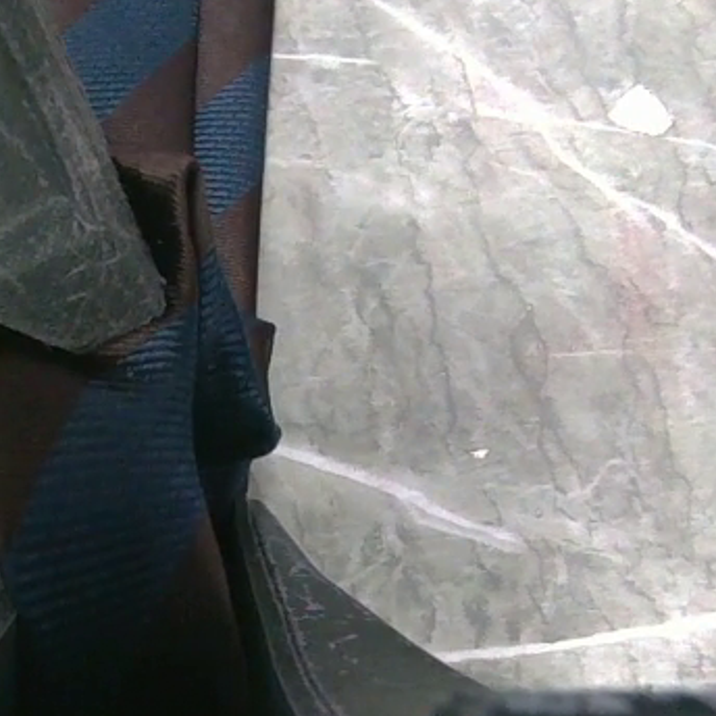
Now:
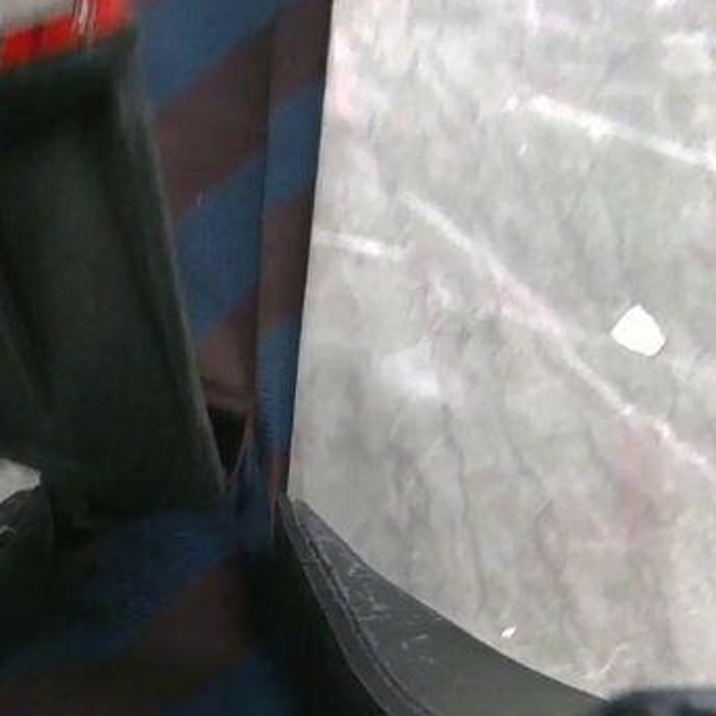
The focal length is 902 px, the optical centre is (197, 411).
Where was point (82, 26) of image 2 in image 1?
moved
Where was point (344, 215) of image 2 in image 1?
[302, 28]
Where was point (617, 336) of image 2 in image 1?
[614, 121]
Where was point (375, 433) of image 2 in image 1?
[334, 256]
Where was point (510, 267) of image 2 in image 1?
[489, 59]
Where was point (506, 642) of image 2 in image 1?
[478, 463]
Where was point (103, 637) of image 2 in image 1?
moved
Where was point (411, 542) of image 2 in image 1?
[373, 365]
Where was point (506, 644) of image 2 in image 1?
[478, 467]
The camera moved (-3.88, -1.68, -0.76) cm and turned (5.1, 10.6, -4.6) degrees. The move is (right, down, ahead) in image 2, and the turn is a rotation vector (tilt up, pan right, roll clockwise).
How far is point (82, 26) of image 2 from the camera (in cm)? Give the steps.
Same point in image 1: it moved, so can't triangulate
Depth by eye ≈ 9.0 cm
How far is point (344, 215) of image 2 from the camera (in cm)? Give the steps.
Same point in image 1: (302, 28)
Lens distortion: small
Without the rotation = (302, 28) rotated by (-5.1, -10.6, 4.6) degrees = (160, 125)
Parallax in x = 160 − 344 = -184 px
Pixels from centre = 160 − 197 = -37 px
Depth = (focal length × move right − pixels from centre × move ahead) ÷ parallax = (902 × (-3.88) − (-37) × (-0.76)) ÷ (-184) = (-3499.76 − 28.12) ÷ (-184) = -3527.88 ÷ (-184) = 19.2 cm
